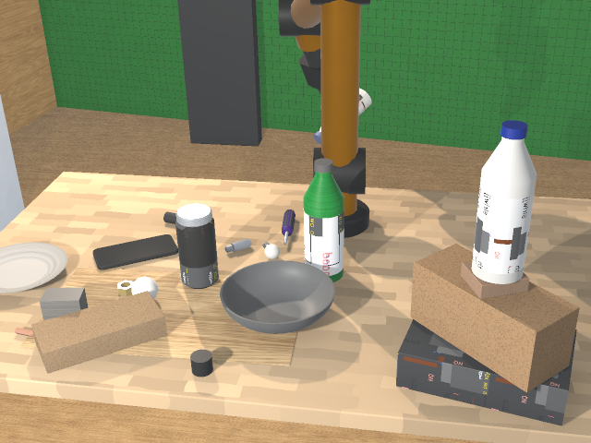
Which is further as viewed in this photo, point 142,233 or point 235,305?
point 142,233

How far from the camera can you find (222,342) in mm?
1150

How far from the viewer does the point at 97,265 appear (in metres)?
1.344

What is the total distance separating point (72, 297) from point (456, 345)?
1.906 ft

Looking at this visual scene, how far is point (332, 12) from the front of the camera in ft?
4.026

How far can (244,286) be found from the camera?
4.081 feet

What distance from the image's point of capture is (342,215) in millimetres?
1249

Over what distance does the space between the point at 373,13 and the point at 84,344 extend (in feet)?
9.979

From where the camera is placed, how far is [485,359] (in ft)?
3.262

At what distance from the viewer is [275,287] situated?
1259 millimetres

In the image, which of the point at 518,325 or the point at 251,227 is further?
the point at 251,227

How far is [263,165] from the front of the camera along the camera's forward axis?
3831 millimetres

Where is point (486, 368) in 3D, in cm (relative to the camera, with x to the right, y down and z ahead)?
(24.9, 19.2, 99.4)

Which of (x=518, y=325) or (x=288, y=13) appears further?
(x=288, y=13)

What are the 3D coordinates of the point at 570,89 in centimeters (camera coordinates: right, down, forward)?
(132.4, -63.4, 367.1)

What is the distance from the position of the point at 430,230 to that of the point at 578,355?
0.414m

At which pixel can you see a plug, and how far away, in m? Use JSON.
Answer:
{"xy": [238, 245], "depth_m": 1.384}

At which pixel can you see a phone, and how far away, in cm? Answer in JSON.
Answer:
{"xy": [135, 252], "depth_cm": 137.8}

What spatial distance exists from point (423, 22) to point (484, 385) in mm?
3020
